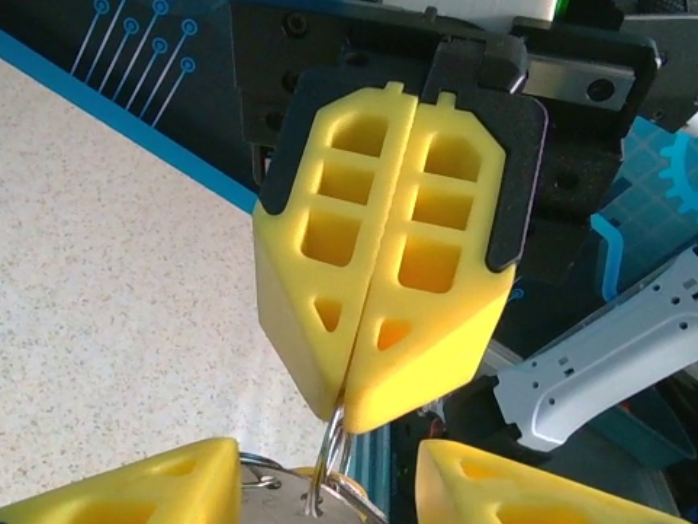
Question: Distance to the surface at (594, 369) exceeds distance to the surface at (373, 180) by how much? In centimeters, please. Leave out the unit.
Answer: 33

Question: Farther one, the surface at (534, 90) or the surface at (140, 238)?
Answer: surface at (140, 238)

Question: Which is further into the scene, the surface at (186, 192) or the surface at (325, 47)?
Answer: surface at (186, 192)

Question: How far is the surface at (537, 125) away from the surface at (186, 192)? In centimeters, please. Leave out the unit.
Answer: 57

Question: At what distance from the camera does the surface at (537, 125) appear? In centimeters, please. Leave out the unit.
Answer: 11

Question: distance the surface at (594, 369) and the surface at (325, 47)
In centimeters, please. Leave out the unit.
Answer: 39

